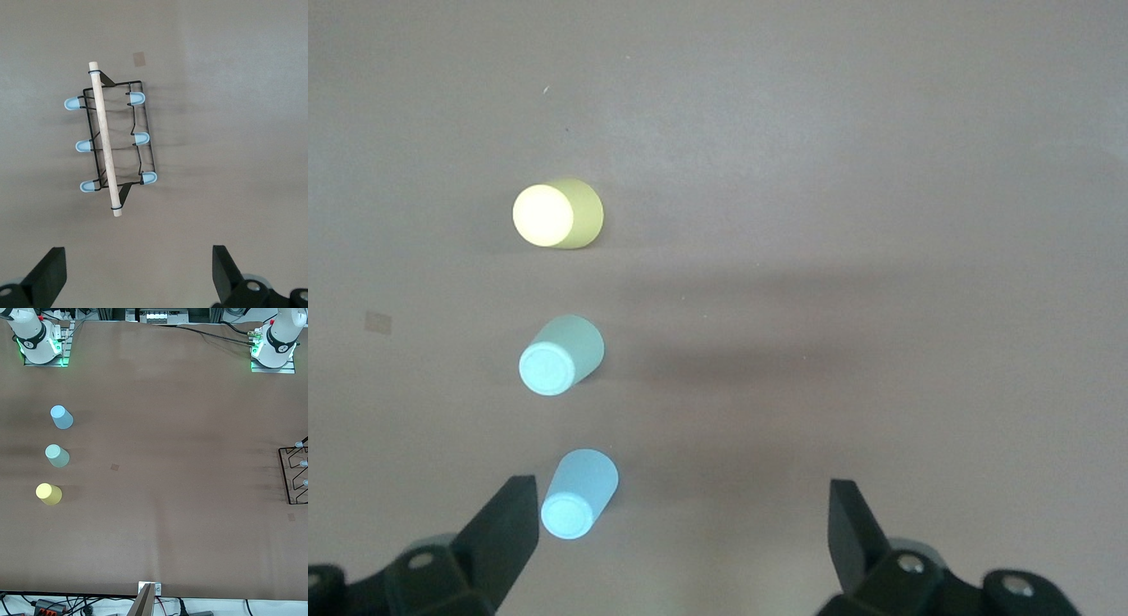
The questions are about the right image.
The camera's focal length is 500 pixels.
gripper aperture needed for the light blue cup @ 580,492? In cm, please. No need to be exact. Around 7 cm, I'd say.
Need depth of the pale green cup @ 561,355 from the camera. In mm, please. 481 mm from the camera.
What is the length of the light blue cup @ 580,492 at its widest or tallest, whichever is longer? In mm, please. About 102 mm, I think.
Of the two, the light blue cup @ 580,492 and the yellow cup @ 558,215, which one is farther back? The light blue cup, I'd say.
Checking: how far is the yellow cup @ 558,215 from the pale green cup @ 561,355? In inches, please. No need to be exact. Roughly 5 in in a straight line.
